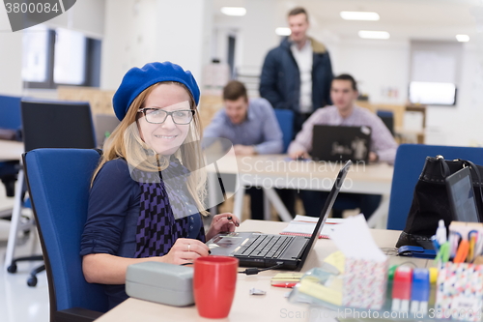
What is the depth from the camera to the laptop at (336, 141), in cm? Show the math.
Edge pixels: (311, 142), (370, 144)
Actual size across the line of sight ≈ 33.3 cm
Size in the image = √((370 − 311)² + (144 − 142)²) = 59 px
Focal length ≈ 530 px
Depth = focal length × actual size / size in the image = 530 × 33.3 / 59 = 299.1 cm
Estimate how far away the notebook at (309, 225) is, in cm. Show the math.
Edge pixels: (280, 233), (343, 219)
Actual size across the line of sight ≈ 18.6 cm
Size in the image = √((343 − 280)² + (233 − 219)²) = 65 px
Depth = focal length × actual size / size in the image = 530 × 18.6 / 65 = 151.7 cm
